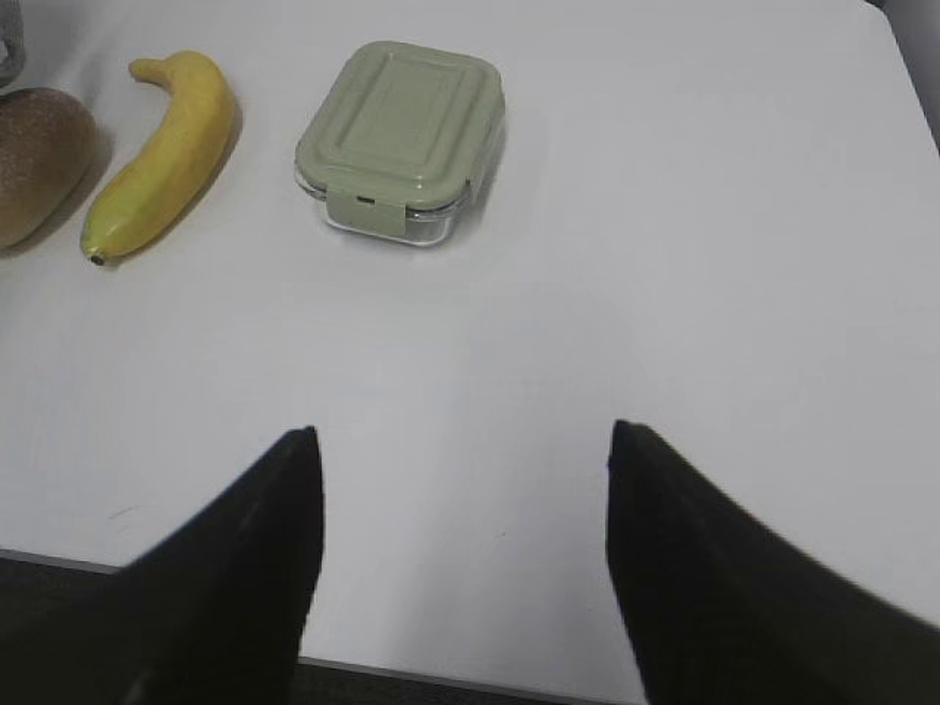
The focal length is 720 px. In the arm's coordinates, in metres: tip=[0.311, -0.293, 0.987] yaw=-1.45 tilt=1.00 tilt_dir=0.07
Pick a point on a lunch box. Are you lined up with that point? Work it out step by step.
Lunch box: pixel (400, 138)
Spot straight below the gripper: (420, 672)
Error right in the image ≈ -0.018 m
Error up in the image ≈ 0.279 m
Image right, in the arm's axes = (cos(yaw), sin(yaw)) = (cos(-1.45), sin(-1.45)) = (0.121, -0.993)
Image up, in the arm's axes = (-sin(yaw), cos(yaw)) = (0.993, 0.121)
Move = error right · image right + error up · image up = -0.018 · (0.121, -0.993) + 0.279 · (0.993, 0.121) = (0.275, 0.052) m
Goal = tip + move = (0.311, -0.293) + (0.275, 0.052) = (0.586, -0.241) m
Distance to move = √(0.275² + 0.052²) = 0.280 m
Lined up (within 0.02 m)? 0.280 ≥ 0.02, so no
